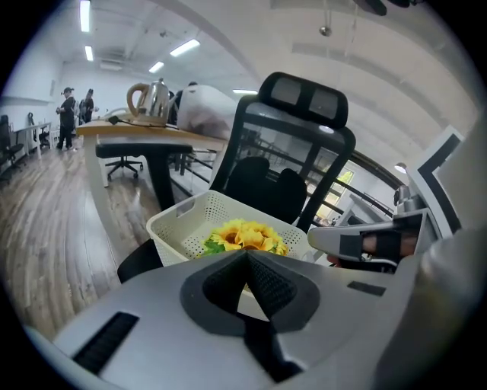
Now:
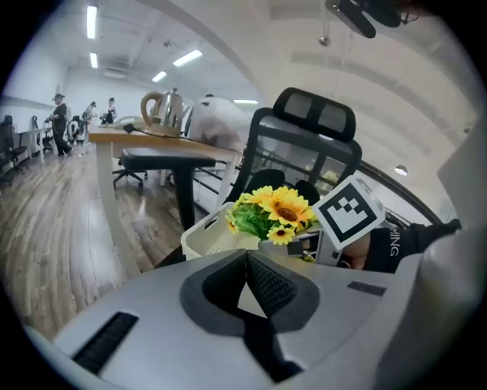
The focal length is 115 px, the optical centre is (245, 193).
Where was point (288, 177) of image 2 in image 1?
[275, 166]
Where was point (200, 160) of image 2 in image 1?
[174, 146]
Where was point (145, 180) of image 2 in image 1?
[141, 171]
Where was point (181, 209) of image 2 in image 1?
[159, 196]
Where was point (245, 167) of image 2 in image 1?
[229, 154]
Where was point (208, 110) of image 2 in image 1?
[194, 98]
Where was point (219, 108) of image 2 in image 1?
[205, 96]
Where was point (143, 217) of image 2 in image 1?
[137, 207]
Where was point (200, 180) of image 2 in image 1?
[194, 170]
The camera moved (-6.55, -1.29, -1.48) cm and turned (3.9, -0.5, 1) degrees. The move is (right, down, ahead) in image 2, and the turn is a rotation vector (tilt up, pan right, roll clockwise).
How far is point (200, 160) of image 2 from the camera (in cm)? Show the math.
In image 1: (174, 146)
Lens distortion: too large to triangulate
Depth ≈ 27.5 cm
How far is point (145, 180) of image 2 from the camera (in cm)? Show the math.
In image 1: (141, 171)
Lens distortion: too large to triangulate
Depth ≈ 147.7 cm
